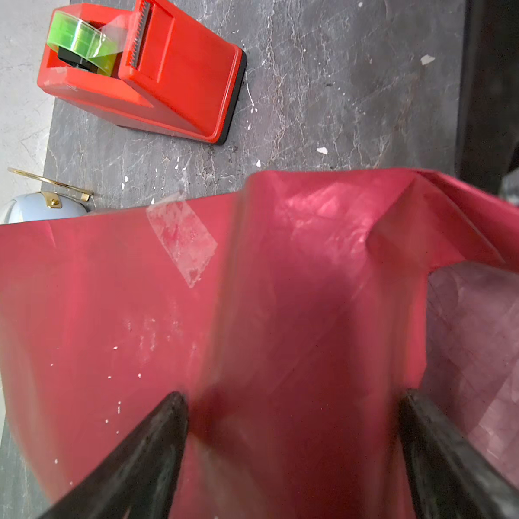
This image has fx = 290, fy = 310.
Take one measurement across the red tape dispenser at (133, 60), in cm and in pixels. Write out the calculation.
Physical size ~ 12.9 cm
Opposite edges: (45, 42), (241, 84)
Size in the image = sqrt((241 - 45)**2 + (84 - 42)**2) = 200 px
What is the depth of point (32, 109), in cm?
39.5
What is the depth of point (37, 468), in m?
0.13
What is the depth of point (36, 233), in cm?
14.2
